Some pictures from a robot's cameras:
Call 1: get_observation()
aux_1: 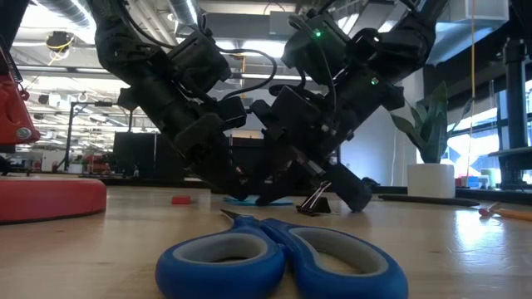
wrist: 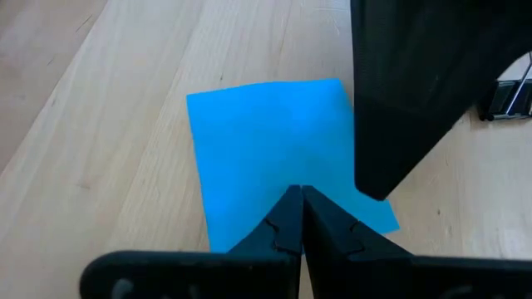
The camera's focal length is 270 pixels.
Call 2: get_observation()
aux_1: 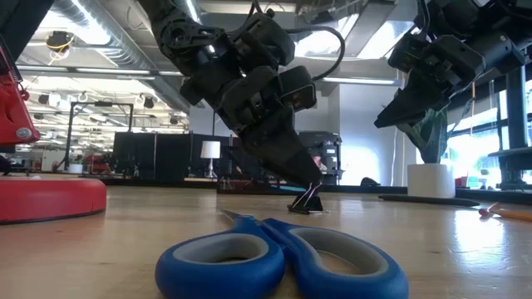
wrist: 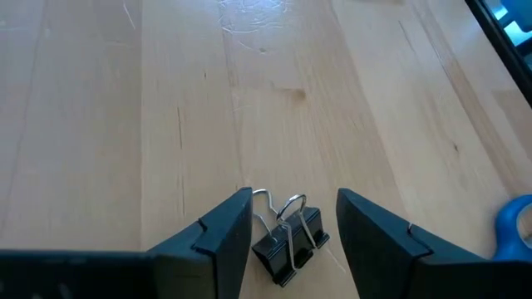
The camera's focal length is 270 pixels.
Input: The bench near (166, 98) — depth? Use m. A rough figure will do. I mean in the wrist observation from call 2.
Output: 0.14 meters.
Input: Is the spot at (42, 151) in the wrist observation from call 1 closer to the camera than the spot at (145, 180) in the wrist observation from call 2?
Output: Yes.
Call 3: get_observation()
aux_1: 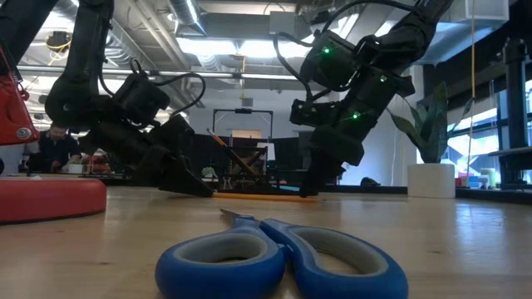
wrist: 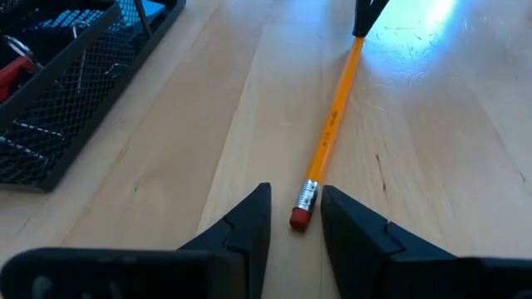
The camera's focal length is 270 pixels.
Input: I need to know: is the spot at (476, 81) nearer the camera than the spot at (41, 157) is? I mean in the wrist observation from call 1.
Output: Yes.
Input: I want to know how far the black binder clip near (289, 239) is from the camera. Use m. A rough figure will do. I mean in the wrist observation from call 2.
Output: 0.12 meters.
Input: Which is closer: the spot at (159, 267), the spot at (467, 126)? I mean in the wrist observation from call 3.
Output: The spot at (159, 267).
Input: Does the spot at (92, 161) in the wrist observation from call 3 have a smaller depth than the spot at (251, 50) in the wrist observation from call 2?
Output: Yes.
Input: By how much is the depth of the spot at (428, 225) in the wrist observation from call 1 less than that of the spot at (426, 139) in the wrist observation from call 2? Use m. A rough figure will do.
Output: 0.09 meters.
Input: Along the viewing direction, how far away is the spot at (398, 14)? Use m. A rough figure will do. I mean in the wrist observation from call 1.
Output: 0.08 meters.
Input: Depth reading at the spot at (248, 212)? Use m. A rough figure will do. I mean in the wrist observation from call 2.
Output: 0.09 meters.
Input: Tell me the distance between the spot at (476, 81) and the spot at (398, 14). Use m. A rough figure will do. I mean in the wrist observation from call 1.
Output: 0.03 meters.
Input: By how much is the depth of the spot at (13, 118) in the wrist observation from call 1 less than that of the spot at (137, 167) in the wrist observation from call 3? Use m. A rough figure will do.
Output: 0.04 meters.
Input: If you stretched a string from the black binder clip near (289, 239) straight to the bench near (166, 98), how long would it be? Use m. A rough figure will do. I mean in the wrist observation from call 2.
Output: 0.09 meters.
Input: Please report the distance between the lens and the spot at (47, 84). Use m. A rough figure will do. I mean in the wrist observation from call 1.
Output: 0.10 meters.
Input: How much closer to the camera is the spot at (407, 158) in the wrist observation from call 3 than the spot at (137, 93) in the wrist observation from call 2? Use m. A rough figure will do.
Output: 0.03 meters.
